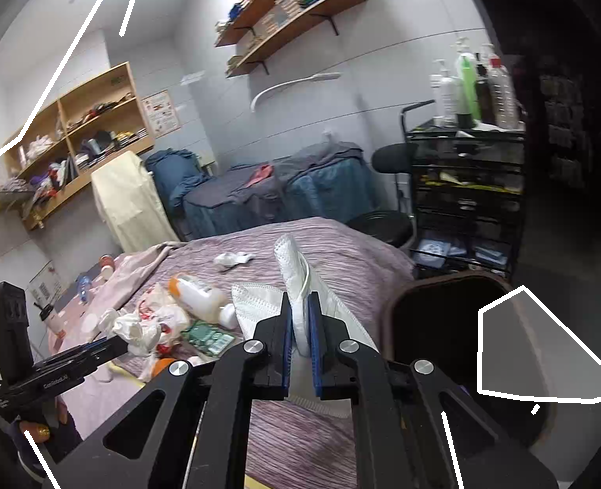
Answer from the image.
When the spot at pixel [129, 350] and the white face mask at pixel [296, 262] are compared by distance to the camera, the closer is the white face mask at pixel [296, 262].
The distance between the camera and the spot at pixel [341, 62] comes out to 99.5 centimetres.
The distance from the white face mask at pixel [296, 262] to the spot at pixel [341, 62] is 131.5 centimetres.
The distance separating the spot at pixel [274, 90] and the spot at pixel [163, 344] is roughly 171.6 centimetres.
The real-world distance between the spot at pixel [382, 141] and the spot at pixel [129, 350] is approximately 128.9 centimetres.
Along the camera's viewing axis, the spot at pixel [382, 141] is 112.9 centimetres out.
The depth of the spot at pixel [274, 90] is 147.8 centimetres.
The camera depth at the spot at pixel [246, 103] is 179.8 centimetres.
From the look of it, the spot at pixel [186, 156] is 248.6 centimetres from the camera.
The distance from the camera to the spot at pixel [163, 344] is 30.8 centimetres.
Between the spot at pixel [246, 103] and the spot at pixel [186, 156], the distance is 112.5 centimetres.
